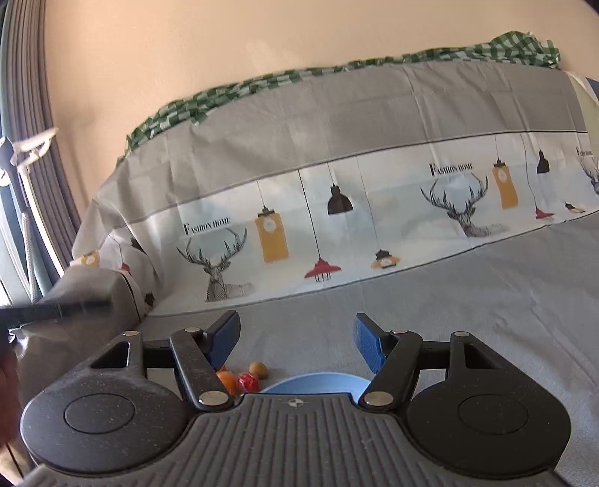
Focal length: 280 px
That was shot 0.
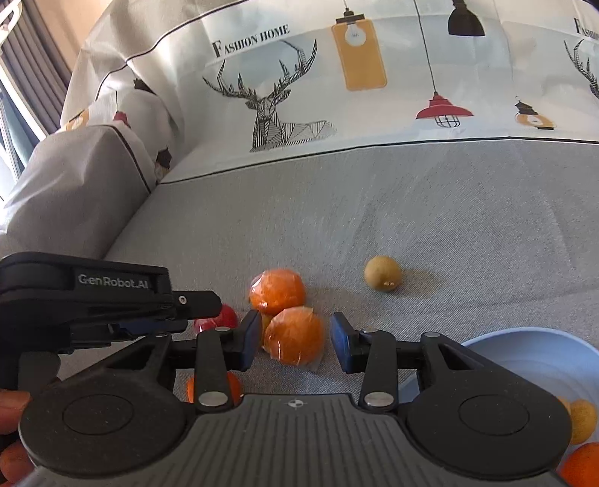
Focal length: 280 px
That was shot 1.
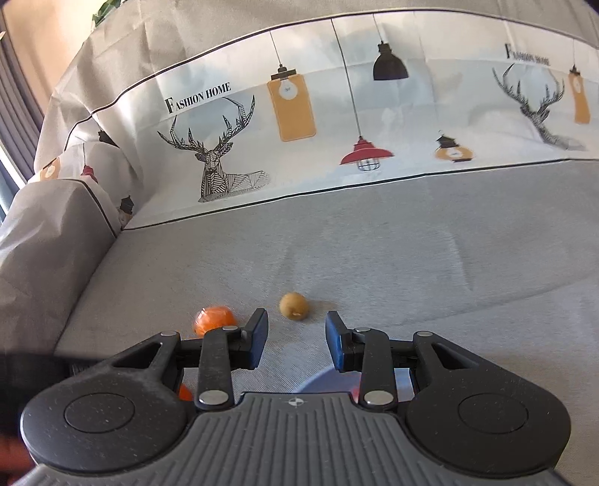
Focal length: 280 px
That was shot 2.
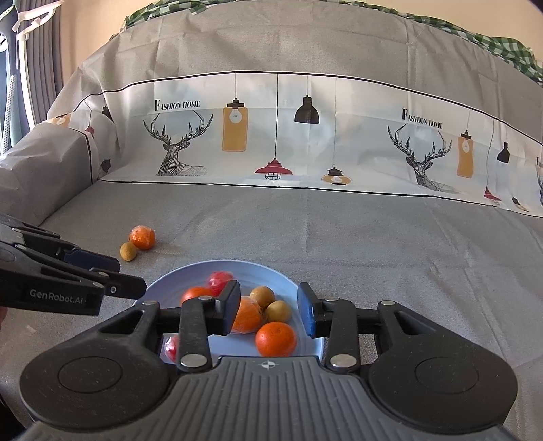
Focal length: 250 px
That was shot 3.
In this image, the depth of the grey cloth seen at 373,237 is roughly 37.6 centimetres.
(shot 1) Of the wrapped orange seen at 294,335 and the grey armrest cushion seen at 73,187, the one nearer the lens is the wrapped orange.
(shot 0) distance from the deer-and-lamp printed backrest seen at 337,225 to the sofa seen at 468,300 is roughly 33.6 centimetres
